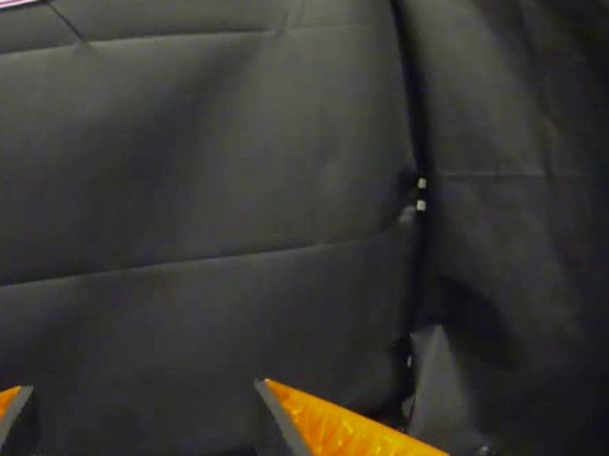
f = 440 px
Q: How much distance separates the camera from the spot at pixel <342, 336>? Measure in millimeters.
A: Depth: 798 millimeters.
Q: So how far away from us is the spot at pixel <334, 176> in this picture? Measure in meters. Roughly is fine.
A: Somewhere near 0.74 meters.
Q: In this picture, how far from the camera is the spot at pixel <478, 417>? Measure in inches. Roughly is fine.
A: Roughly 30 inches from the viewpoint.
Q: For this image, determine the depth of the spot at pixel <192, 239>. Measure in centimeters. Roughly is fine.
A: The camera is 63 centimeters from the spot at pixel <192, 239>.
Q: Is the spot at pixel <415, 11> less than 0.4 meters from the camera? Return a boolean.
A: False
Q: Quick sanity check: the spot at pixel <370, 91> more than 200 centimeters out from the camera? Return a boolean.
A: False
